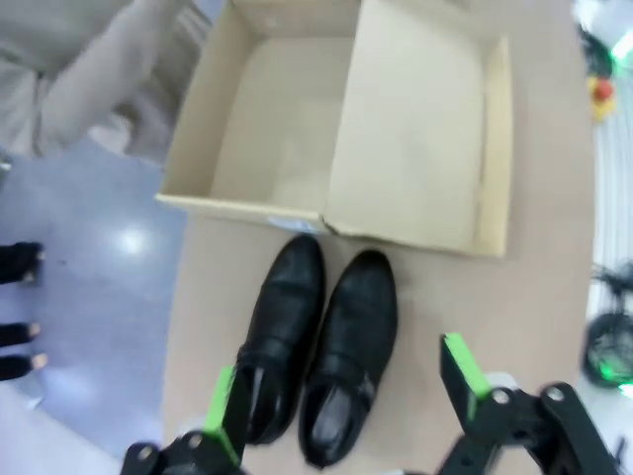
Of the two, the spot at (311, 263) and the spot at (215, 452), the one nearest the camera is the spot at (215, 452).
Of the two, the spot at (54, 265) and the spot at (361, 17), the one nearest the camera is the spot at (361, 17).
Of the two, the spot at (414, 145) and the spot at (88, 454), the one nearest the camera is the spot at (414, 145).
The distance between the camera and the spot at (578, 331) comes out to 390 millimeters.
